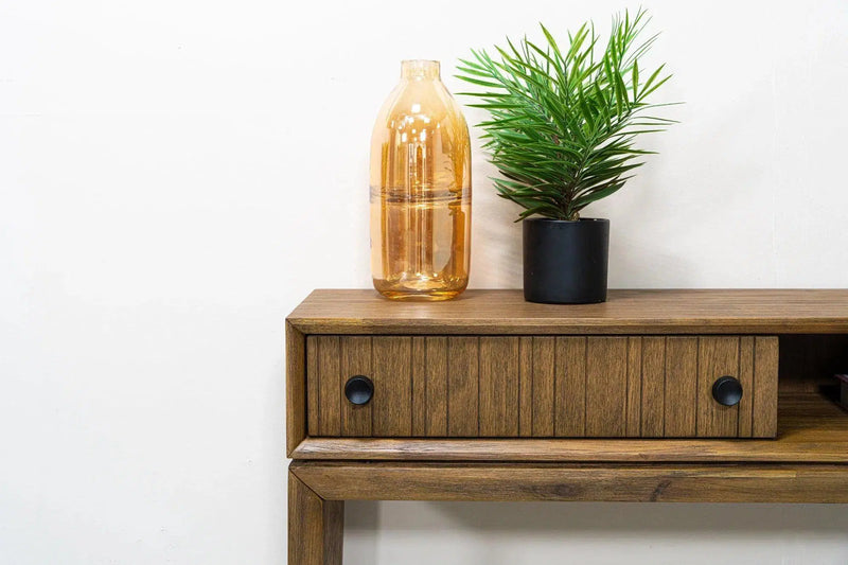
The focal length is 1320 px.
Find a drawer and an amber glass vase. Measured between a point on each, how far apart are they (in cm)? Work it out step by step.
Drawer: at (542, 386), depth ≈ 149.3 cm
Amber glass vase: at (420, 190), depth ≈ 161.8 cm
Offset across the image ≈ 26.8 cm
Depth offset = 161.8 - 149.3 = 12.5 cm
Distance = √(offset across the image² + depth offset²) = √(26.8² + 12.5²) = 29.6 cm
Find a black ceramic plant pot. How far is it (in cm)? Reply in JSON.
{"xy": [565, 261], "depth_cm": 157.6}
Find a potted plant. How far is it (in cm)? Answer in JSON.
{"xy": [566, 145], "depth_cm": 155.2}
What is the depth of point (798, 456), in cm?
147.3
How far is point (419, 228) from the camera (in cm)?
162.4
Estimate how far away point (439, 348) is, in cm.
148.7
